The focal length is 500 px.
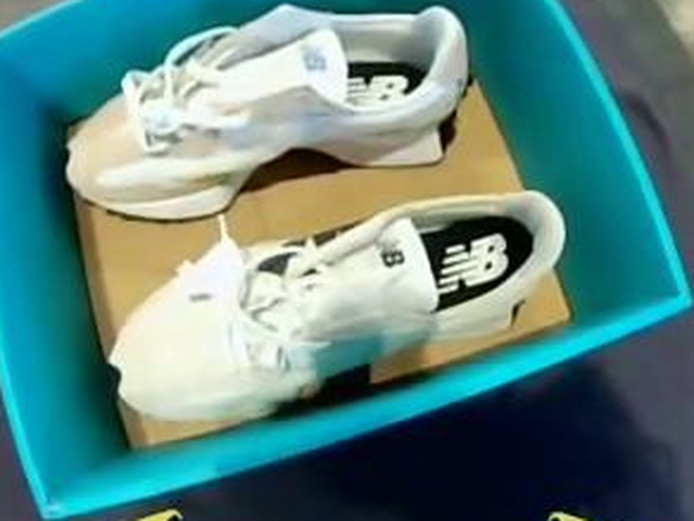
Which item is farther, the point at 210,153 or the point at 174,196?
the point at 174,196

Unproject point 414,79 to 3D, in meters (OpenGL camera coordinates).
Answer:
(0.049, 0.136, -0.356)

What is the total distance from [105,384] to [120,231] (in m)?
0.115

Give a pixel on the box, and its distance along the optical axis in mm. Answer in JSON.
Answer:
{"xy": [39, 353], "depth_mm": 243}

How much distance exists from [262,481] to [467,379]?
0.188m

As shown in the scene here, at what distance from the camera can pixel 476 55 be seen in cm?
40.3

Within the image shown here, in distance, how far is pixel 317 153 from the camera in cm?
38.6

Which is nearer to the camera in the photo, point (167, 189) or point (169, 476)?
point (169, 476)

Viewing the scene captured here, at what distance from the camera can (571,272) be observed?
0.356 m

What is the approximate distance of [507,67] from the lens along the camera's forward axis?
14.28 inches

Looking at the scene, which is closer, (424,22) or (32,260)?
(32,260)

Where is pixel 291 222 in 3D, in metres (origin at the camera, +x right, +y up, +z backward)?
(-0.041, 0.029, -0.372)

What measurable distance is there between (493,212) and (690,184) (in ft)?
0.973

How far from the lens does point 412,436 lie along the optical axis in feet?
1.127

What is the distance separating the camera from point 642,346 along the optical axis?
374 millimetres

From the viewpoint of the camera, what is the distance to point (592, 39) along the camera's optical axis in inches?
17.79

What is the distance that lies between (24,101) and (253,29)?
173mm

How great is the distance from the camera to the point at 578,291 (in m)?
0.350
